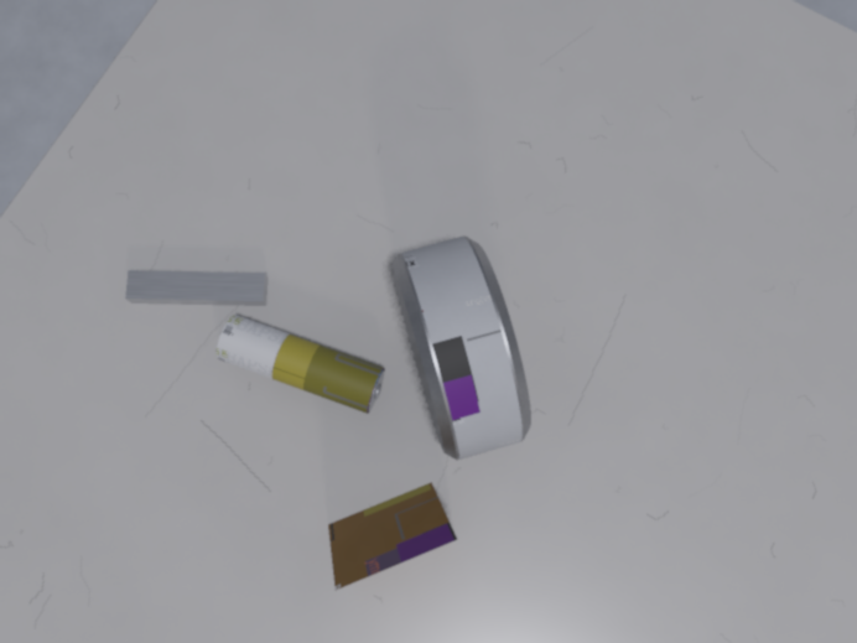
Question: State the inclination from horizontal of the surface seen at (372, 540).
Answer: 65 degrees

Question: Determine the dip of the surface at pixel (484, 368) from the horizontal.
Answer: 23 degrees

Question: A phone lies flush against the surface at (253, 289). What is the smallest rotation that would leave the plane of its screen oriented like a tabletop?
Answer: 0 degrees

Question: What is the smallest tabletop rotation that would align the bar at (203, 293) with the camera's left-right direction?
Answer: 1 degree

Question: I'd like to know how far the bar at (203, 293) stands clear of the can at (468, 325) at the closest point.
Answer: 6.2 cm

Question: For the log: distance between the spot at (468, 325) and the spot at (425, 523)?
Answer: 8.5 cm

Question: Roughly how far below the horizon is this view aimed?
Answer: 76 degrees

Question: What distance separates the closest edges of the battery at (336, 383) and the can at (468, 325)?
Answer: 1.4 cm

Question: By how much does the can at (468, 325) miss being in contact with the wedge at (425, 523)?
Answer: 1.9 cm

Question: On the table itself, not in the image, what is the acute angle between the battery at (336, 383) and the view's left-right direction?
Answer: 20 degrees

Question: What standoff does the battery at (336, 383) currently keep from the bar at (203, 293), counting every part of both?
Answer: 0.7 cm

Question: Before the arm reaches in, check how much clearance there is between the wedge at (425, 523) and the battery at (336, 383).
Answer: 3.8 cm

